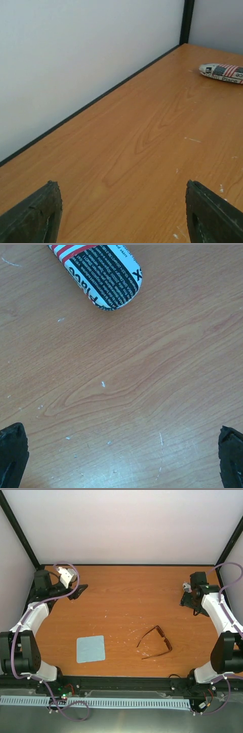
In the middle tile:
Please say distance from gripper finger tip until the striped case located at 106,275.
roughly 15.5 cm
